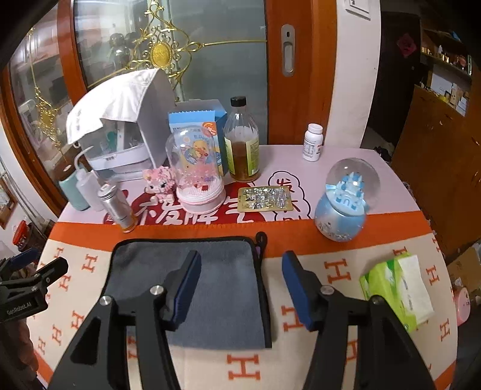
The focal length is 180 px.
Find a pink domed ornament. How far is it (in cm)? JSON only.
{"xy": [200, 180], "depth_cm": 36.4}
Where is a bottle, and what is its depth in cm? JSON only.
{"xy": [240, 144], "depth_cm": 36.1}
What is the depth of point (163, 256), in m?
0.307
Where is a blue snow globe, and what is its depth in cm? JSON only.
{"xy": [343, 207], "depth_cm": 27.5}
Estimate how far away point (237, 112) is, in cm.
32.5
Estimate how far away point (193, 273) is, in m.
0.104
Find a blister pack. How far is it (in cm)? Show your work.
Position in the image: (265, 198)
Edge pixels: (238, 199), (291, 198)
Size in the image = √((291 - 238)² + (199 - 198)²) = 53 px
Actual size ≈ 11.7 cm
Distance from the camera = focal length × actual size / size in the image = 180 × 11.7 / 53 = 39.7 cm
